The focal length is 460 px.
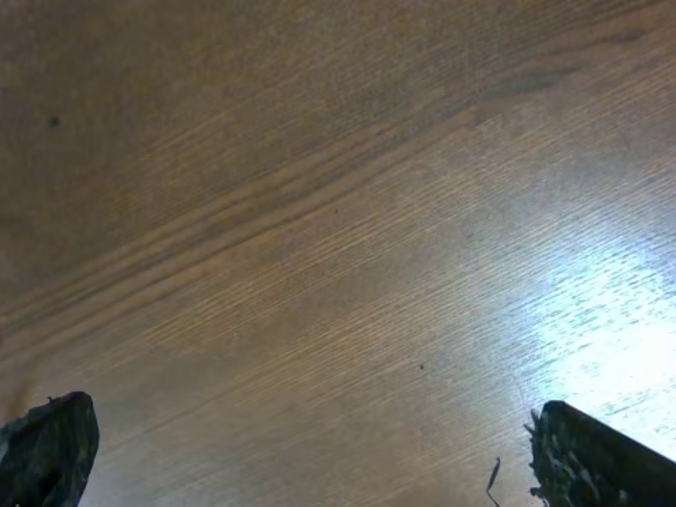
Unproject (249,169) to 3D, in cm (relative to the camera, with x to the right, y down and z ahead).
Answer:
(-4.8, -4.6, 24.9)

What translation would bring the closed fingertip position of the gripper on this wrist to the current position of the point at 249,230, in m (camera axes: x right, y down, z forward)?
(-0.045, -0.048, 0.159)

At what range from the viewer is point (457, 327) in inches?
10.54

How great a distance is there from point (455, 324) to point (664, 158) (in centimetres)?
14.8

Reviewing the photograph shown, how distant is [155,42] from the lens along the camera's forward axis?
23.7 cm

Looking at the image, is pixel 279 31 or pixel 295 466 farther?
pixel 295 466

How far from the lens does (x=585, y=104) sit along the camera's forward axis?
25.3 centimetres

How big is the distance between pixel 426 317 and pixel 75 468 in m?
0.207

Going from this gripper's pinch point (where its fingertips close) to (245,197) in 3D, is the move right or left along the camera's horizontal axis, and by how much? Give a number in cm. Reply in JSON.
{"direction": "left", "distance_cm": 4.7}

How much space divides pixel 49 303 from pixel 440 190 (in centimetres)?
23.0

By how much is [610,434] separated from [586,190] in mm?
216

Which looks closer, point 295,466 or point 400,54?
point 400,54

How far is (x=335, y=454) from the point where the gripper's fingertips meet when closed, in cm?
20.1

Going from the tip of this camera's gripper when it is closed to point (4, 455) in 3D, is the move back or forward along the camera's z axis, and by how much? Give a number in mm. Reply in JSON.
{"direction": "back", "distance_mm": 29}

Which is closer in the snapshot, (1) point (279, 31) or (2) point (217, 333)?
(1) point (279, 31)

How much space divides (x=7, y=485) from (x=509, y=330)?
9.93 inches

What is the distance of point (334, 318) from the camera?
0.263 meters

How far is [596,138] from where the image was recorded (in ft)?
0.840

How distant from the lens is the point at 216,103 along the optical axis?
24.3 centimetres

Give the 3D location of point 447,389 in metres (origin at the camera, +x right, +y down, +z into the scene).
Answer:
(0.064, 0.081, 0.273)

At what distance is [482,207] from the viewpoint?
259 millimetres

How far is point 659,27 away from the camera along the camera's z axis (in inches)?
9.82

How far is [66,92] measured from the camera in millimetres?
238

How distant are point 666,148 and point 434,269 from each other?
145 mm

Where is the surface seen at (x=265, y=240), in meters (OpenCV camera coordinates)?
(-0.041, -0.007, 0.255)
